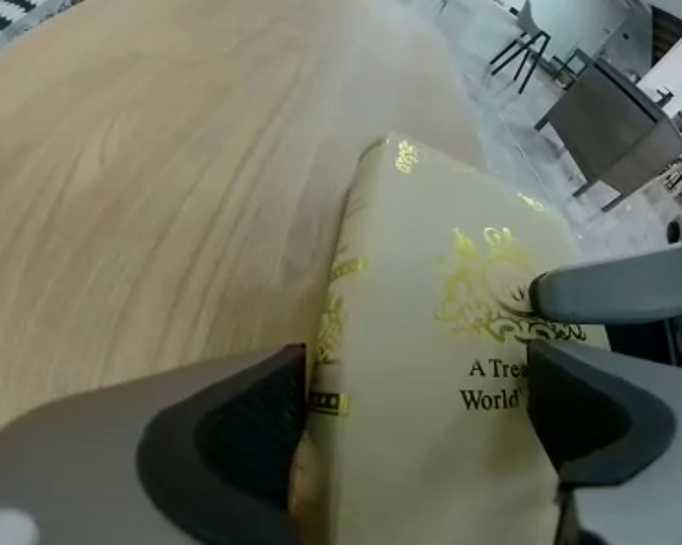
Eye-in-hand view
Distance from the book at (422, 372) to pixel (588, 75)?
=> 2215 millimeters.
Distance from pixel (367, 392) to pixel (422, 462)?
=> 35 millimeters.
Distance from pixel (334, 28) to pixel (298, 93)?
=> 191 millimeters.
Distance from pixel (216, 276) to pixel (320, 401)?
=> 72 millimeters.
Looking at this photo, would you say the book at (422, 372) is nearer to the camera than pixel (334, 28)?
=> Yes.
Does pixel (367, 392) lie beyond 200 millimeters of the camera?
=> No.
